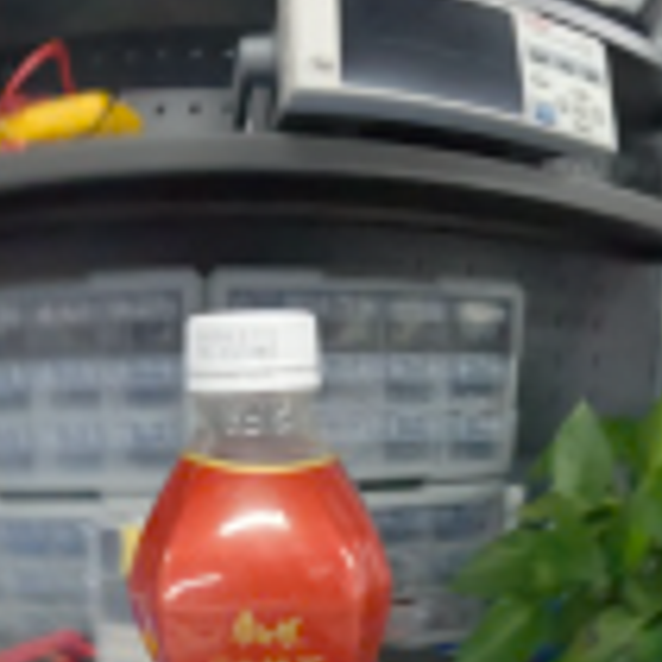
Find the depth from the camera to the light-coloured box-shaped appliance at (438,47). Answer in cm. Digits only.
27.0

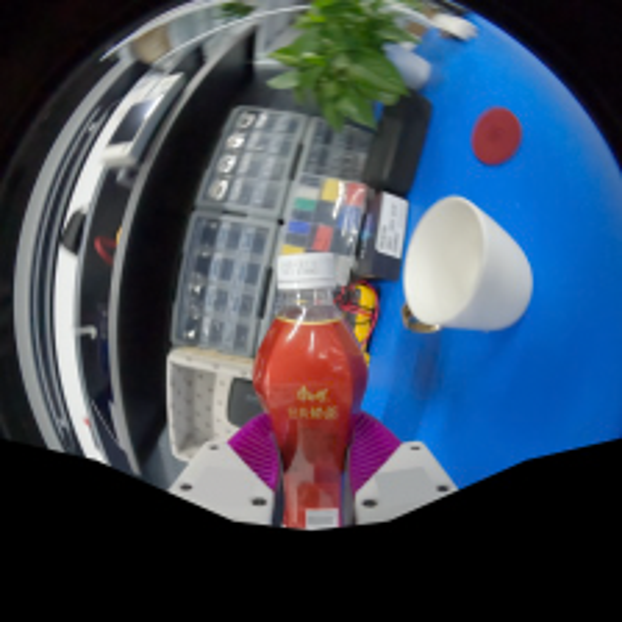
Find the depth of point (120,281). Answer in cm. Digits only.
29.2

